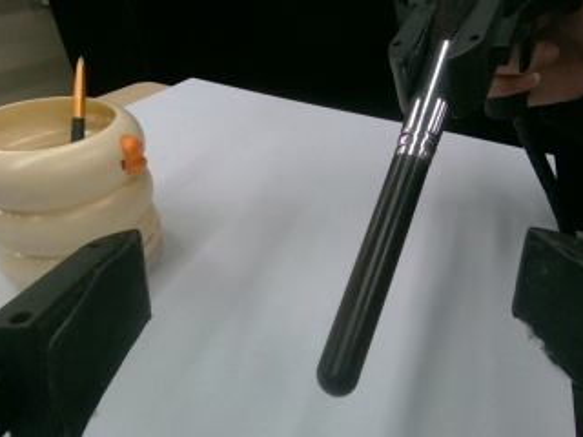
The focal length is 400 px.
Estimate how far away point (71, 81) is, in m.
1.637
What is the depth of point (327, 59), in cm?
89.4
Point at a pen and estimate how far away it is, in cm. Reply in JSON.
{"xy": [79, 90], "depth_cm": 25.1}
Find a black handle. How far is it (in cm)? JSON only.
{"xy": [345, 354], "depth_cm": 10.7}
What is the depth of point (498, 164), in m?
0.427
